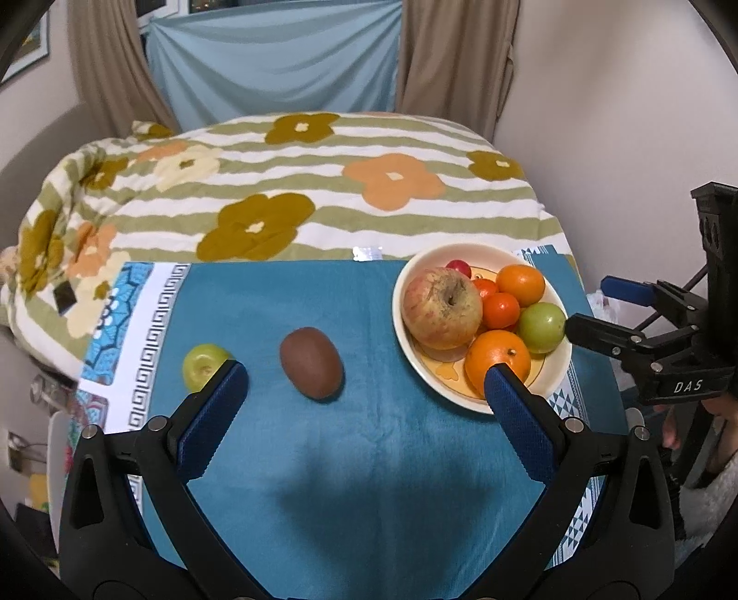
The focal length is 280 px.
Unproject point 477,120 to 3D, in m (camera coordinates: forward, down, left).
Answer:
(1.210, -0.837, -0.573)

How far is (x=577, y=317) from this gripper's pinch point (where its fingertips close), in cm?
12.4

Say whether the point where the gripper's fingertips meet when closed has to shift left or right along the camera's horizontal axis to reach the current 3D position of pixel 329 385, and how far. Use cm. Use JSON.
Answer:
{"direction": "left", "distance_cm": 3.0}

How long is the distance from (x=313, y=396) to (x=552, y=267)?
1.157ft

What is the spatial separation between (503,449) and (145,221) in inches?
37.50

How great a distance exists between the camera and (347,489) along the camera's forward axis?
18.6 centimetres

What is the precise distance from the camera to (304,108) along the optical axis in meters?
1.251

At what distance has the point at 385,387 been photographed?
24.4cm

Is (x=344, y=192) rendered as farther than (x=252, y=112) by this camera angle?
No

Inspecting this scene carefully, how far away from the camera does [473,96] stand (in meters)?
1.125

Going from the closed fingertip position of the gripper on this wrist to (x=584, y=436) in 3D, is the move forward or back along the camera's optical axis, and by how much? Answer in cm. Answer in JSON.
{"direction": "back", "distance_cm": 7.6}

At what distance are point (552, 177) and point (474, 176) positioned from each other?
376 mm

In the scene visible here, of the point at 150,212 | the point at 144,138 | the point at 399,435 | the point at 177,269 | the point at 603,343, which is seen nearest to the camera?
the point at 603,343

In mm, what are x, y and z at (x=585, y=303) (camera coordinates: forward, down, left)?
(303, 29, -299)

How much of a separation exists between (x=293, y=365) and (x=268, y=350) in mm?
52

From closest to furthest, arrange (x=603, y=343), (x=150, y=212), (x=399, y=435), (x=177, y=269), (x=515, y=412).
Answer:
(x=515, y=412) < (x=603, y=343) < (x=399, y=435) < (x=177, y=269) < (x=150, y=212)

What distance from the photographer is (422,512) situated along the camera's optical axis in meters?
0.175

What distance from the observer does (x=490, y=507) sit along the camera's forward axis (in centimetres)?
17.4

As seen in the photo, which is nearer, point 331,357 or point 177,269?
point 331,357

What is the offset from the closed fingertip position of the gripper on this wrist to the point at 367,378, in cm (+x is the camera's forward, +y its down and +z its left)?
(11.9, 5.2, -0.2)

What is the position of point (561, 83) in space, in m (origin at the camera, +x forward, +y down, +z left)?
(0.660, -0.736, -0.720)

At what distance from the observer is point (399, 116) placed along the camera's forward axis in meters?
1.018

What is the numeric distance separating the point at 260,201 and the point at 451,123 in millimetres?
937

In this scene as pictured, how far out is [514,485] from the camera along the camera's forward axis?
0.184 meters

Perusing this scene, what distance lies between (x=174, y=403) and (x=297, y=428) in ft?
0.421

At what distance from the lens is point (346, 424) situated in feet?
0.729

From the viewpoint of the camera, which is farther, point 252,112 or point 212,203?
point 252,112
